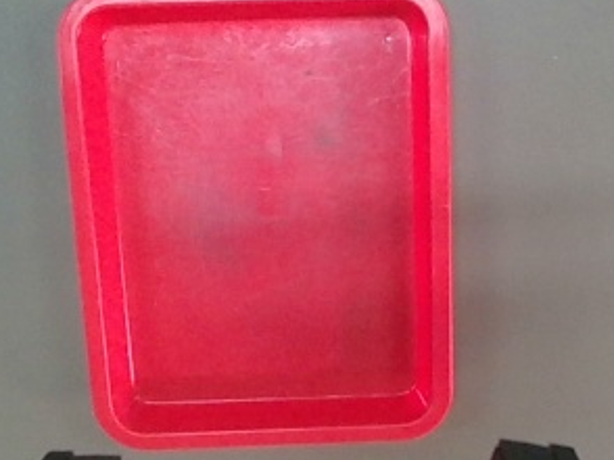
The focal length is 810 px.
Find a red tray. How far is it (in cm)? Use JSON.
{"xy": [257, 130], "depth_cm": 58.5}
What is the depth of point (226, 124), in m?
0.58
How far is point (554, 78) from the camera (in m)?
0.58
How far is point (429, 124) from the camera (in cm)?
56.1
